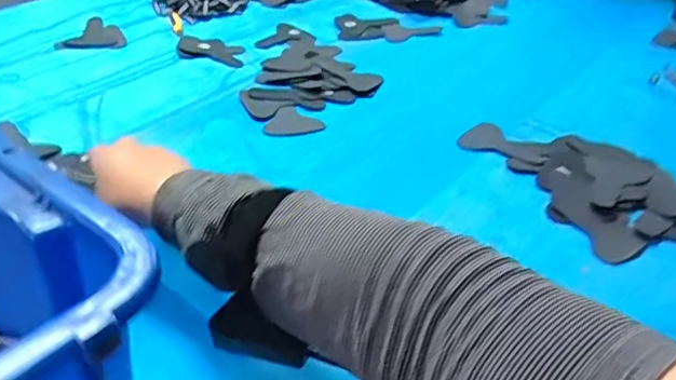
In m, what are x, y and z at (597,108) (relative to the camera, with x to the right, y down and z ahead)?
(0.405, -0.127, 0.953)

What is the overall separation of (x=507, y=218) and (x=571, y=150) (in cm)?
17.8

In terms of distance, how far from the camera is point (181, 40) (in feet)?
3.056

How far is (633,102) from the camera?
0.922 metres

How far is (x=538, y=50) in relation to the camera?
100.4 centimetres

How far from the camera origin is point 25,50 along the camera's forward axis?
870mm

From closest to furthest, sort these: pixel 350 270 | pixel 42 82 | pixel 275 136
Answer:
pixel 350 270 < pixel 275 136 < pixel 42 82

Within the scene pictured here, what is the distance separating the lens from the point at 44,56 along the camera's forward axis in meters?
0.854

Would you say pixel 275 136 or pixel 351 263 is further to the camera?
pixel 275 136

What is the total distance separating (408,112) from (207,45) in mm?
329

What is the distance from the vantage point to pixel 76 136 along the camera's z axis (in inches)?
27.44

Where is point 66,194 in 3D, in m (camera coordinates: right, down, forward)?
(-0.154, 0.003, 0.339)

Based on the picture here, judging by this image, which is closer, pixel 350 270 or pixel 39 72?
pixel 350 270

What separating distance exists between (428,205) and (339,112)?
20.5 centimetres

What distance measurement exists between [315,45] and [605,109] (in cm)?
46.1

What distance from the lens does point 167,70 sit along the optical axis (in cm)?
85.2

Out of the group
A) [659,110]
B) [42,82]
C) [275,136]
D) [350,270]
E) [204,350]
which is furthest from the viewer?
[659,110]

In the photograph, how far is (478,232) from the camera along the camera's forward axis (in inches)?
24.29

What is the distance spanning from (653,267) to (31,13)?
0.984 metres

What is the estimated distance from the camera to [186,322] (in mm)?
471

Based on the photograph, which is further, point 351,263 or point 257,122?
point 257,122

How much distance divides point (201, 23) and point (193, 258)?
0.702 meters

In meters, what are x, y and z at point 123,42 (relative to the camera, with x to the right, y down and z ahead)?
(-0.328, -0.225, 0.919)
